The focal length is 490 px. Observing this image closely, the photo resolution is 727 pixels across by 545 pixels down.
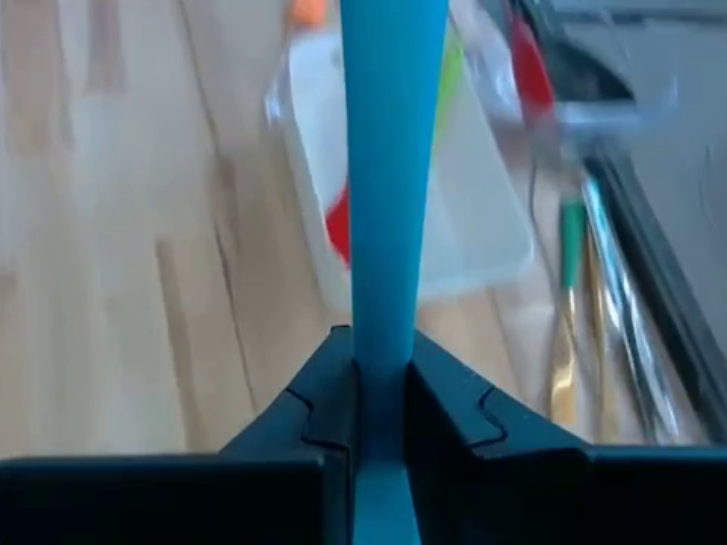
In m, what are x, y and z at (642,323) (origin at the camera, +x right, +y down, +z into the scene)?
(0.244, 0.044, 0.444)

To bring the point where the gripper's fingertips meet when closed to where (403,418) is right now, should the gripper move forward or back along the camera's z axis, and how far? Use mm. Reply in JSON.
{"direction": "back", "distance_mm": 21}

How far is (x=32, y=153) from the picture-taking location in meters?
0.337

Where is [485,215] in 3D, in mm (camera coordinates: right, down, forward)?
(91, -43, 375)

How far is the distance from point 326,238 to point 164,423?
0.514ft

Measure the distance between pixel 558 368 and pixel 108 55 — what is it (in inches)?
17.37

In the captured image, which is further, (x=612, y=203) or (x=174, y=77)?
(x=612, y=203)

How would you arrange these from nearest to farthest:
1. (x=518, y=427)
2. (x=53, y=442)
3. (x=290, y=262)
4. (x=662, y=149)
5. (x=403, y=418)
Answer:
(x=518, y=427)
(x=403, y=418)
(x=53, y=442)
(x=290, y=262)
(x=662, y=149)

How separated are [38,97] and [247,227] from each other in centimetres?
18.4

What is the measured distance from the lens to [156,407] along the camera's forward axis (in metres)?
0.307

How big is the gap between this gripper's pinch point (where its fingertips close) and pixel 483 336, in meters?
0.302

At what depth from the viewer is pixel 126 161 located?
35.6 cm

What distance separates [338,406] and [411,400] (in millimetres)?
19

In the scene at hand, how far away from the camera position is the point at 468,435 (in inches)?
2.48

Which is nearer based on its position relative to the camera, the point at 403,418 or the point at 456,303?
the point at 403,418

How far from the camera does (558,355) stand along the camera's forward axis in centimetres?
40.9

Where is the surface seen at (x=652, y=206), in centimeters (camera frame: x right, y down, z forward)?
(29.1, -6.7, 51.0)

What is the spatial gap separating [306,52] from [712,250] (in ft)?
1.477

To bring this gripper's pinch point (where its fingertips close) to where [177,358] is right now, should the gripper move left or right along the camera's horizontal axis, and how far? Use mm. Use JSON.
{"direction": "left", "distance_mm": 128}

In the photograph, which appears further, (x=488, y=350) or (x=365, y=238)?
(x=488, y=350)

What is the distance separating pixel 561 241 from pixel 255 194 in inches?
10.75

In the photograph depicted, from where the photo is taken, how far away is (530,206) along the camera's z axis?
1.497 ft

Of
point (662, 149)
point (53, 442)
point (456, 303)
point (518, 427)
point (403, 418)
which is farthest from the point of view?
point (662, 149)

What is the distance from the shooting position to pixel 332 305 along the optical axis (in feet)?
1.187

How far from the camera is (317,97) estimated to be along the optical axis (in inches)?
15.40

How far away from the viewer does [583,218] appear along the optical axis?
18.06 inches

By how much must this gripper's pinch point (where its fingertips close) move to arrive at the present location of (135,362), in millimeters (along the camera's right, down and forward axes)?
(-153, 41, 202)
